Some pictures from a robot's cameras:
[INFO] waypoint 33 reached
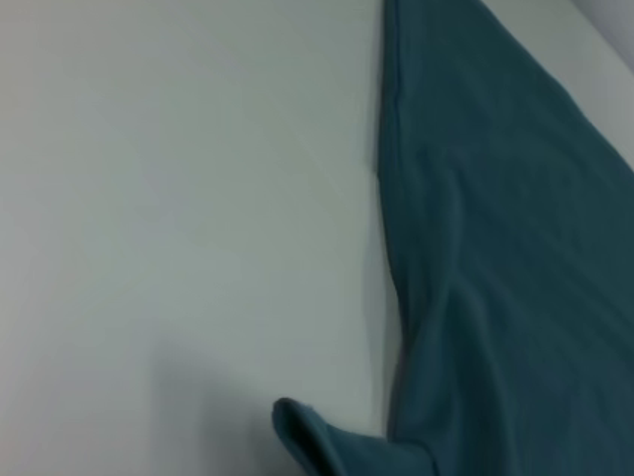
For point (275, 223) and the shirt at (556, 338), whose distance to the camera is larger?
The shirt at (556, 338).
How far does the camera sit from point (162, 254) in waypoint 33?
24.0 cm.
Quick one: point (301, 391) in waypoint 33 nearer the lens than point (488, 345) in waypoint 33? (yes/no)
Yes.
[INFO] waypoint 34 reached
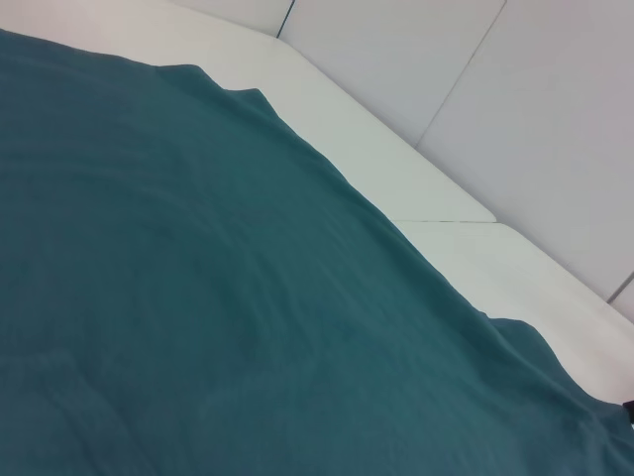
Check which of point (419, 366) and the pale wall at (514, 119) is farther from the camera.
The pale wall at (514, 119).
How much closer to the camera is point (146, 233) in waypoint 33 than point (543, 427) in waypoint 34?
20.9 cm.
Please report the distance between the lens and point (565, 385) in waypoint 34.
51.3 cm.
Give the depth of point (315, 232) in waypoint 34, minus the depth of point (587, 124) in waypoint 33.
-10.4 cm.
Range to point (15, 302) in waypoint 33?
19.4 cm.
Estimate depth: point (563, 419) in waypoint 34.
46.1 cm.
